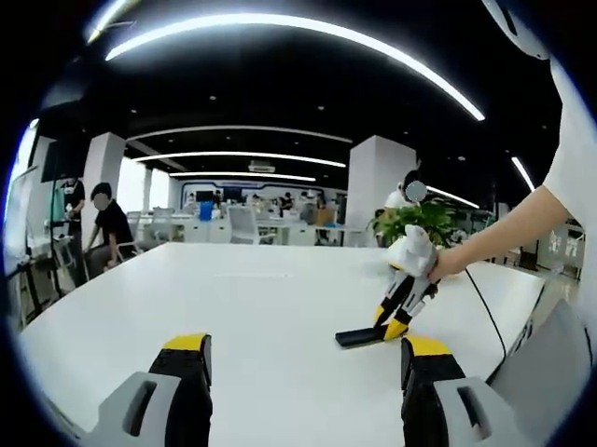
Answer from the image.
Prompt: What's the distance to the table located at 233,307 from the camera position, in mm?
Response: 403 millimetres

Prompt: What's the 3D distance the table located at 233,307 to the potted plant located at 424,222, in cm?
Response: 70.0 centimetres

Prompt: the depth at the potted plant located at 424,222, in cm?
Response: 65.9 centimetres

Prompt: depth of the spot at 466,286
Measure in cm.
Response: 57.3 centimetres

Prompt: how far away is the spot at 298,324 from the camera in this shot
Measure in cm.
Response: 36.7 centimetres

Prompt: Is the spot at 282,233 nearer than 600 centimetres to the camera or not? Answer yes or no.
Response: yes

